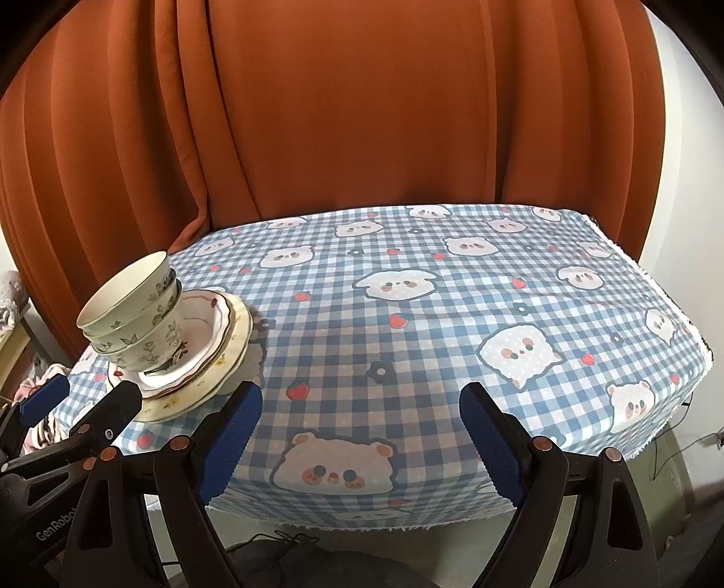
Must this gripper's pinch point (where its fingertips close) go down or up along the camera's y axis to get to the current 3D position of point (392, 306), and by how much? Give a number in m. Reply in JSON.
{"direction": "up", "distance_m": 0.042}

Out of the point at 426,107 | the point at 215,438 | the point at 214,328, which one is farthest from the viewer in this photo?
the point at 426,107

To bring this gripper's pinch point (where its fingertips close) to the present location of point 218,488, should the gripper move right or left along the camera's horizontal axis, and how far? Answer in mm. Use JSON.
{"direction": "left", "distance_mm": 46}

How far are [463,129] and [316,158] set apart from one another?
34.7cm

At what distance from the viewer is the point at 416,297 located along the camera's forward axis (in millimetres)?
370

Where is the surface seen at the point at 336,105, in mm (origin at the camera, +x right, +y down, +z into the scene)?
(-50, -441, 480)

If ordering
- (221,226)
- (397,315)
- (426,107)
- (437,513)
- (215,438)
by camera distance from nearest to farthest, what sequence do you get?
(215,438) → (437,513) → (397,315) → (426,107) → (221,226)

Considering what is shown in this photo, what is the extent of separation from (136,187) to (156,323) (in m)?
0.589

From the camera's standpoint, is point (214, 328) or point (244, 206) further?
point (244, 206)

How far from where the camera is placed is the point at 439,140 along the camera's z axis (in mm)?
535

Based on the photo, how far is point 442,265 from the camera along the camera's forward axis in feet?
1.405

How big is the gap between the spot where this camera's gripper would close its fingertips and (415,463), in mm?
121

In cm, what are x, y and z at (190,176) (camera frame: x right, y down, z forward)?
(-39.7, -31.4, 50.9)

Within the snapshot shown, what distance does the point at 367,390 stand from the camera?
0.261 meters

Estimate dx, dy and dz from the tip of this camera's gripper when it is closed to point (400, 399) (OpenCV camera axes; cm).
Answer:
(3.7, 4.7, 12.1)

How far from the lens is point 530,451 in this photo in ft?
0.217

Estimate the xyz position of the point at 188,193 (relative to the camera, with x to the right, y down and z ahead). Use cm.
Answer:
(-48.4, -33.0, 63.2)

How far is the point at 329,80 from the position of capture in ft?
1.444

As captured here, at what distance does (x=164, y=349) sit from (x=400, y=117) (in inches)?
24.04

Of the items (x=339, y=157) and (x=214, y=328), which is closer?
(x=214, y=328)

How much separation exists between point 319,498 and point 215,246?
57.8 centimetres

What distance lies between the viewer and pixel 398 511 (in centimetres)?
21.2

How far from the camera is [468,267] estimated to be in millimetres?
420

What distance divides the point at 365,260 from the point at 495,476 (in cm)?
40.7

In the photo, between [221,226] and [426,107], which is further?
[221,226]

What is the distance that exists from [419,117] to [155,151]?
0.670 m

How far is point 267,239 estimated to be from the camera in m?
0.569
